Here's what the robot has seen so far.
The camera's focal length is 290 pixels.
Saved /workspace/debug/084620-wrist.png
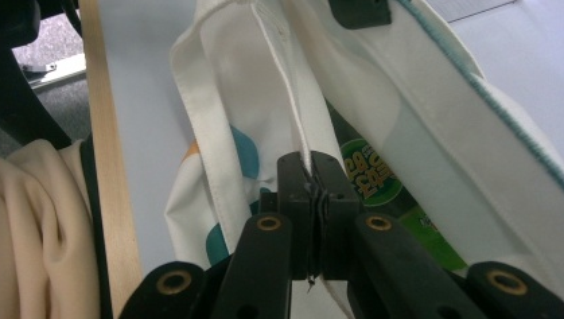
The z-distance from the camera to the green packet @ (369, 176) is 20.5cm.
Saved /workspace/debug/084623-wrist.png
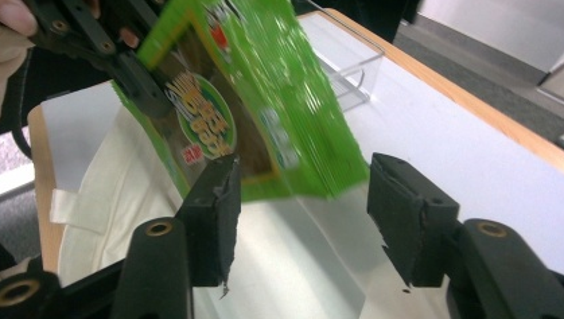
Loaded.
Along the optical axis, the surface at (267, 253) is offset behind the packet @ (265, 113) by 14.4cm.
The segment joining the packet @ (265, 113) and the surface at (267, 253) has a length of 18.3cm.
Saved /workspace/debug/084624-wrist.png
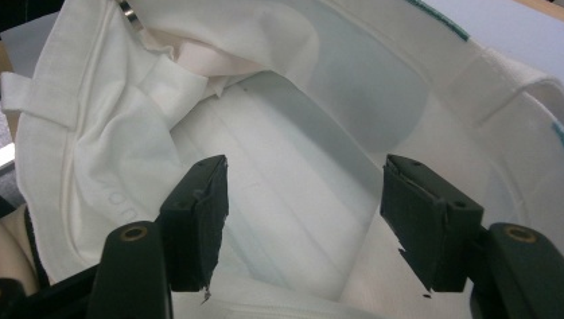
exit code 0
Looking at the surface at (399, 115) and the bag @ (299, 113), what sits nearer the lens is the surface at (399, 115).
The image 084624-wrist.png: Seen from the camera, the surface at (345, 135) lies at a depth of 25.2cm.
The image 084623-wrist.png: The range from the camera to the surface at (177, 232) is 6.5cm.
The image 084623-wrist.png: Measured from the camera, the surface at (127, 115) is 25.9cm away.
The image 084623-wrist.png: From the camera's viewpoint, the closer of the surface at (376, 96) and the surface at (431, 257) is the surface at (431, 257).
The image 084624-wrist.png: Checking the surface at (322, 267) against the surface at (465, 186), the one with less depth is the surface at (465, 186).
